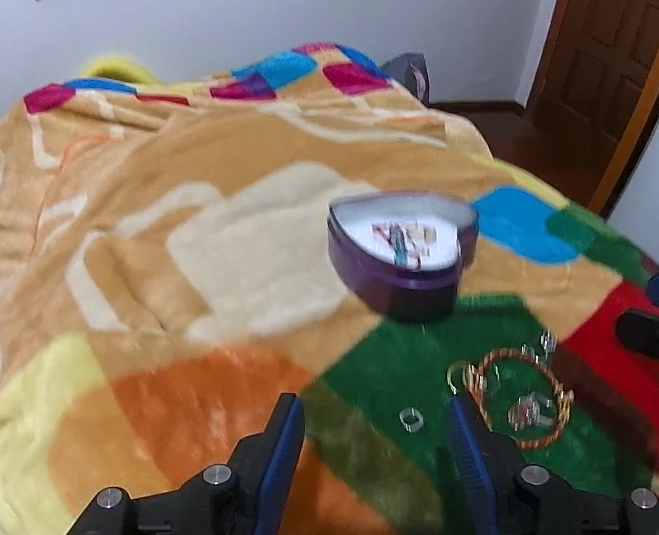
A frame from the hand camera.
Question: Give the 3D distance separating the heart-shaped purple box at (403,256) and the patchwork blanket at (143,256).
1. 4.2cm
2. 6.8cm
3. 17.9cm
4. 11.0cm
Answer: 3

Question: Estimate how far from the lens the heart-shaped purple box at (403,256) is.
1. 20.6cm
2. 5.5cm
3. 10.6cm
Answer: 1

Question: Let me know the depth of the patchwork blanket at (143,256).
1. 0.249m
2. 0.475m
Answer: 1

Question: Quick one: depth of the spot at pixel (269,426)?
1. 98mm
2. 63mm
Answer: 1

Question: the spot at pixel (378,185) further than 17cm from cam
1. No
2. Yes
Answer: 2

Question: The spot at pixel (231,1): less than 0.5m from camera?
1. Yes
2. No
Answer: 2

